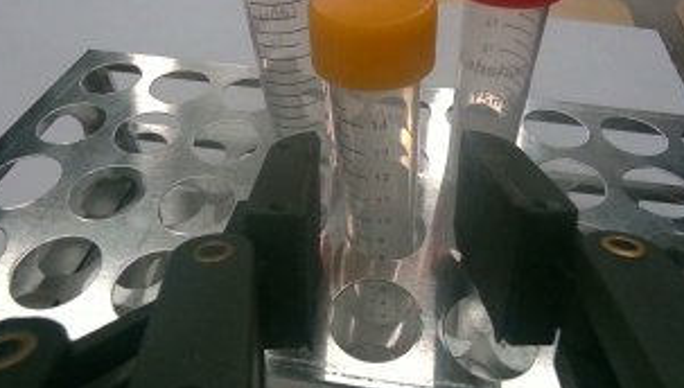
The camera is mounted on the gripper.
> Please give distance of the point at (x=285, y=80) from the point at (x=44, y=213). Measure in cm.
roughly 6.6 centimetres
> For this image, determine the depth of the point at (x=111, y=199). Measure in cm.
roughly 12.7 centimetres
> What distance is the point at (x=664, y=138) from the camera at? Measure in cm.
roughly 14.3 centimetres
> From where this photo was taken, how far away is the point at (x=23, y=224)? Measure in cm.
roughly 11.6 centimetres
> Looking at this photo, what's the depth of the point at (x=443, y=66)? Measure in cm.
roughly 29.5 centimetres
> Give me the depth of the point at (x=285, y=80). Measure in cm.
roughly 11.3 centimetres
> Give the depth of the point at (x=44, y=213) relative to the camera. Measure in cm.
roughly 11.9 centimetres
